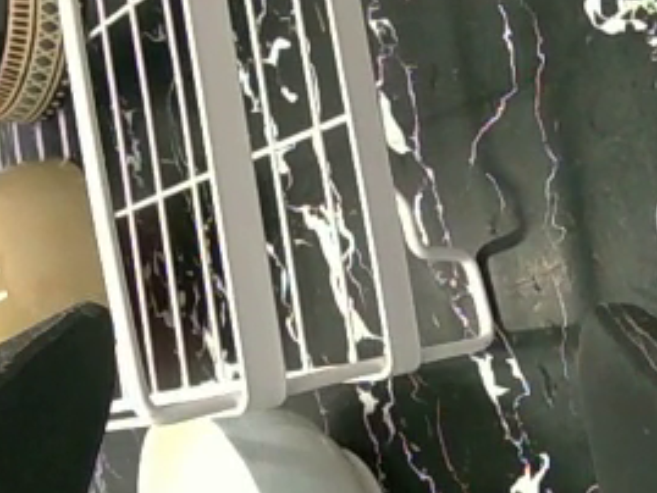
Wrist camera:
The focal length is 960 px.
closest between the point at <394, 257> and the point at <76, 240> = point at <394, 257>
closest between the point at <321, 154> and the point at <8, 130> = point at <321, 154>
closest between the point at <641, 464> and the point at <316, 291> = point at <641, 464>
the point at <523, 381> depth from viewpoint (millimetres) = 325
